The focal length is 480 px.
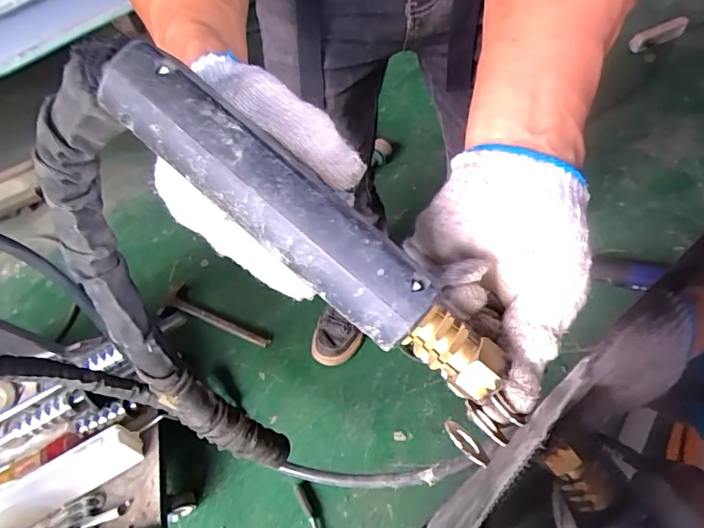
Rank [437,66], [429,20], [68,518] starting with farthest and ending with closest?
[68,518], [437,66], [429,20]

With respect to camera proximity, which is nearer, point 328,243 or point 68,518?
point 328,243

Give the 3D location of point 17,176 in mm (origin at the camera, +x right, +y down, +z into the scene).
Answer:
(-1069, -280, 1530)

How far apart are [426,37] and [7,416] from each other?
1.068m

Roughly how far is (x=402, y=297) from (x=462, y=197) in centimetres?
8.2

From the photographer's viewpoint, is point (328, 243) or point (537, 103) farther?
point (537, 103)

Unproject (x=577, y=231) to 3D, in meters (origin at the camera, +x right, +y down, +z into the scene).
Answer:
(0.104, -0.015, 0.222)

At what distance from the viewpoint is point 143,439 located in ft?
3.014

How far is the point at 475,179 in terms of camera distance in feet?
0.796

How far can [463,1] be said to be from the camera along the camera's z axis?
510mm

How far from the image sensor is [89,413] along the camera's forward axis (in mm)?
938

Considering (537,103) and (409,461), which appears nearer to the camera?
(537,103)

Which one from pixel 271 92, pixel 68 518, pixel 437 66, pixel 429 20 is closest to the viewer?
pixel 271 92

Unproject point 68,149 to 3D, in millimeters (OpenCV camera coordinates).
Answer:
(-145, -58, 245)

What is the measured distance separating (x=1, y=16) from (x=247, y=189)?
1239 millimetres

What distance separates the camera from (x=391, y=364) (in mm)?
1037

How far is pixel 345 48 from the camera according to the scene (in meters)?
0.565

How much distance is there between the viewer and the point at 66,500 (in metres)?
0.852

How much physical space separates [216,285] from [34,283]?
0.533 meters

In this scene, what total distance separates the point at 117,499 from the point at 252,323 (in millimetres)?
439

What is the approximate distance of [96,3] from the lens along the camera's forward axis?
117.8 cm

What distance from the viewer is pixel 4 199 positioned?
1.470 metres

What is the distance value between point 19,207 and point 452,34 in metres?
1.494
